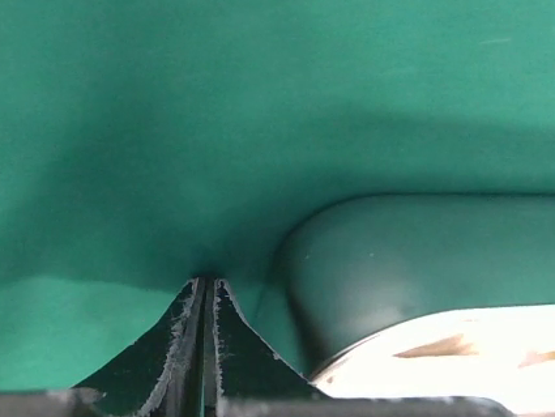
The camera sees pixel (x=264, y=344) at a depth of 4 inches.
From the look of it, pixel (x=77, y=230) is 5 inches from the camera.
The z-distance from the camera to pixel (x=380, y=150) is 5 inches.
Pixel (x=11, y=130) sits 4 inches from the camera.
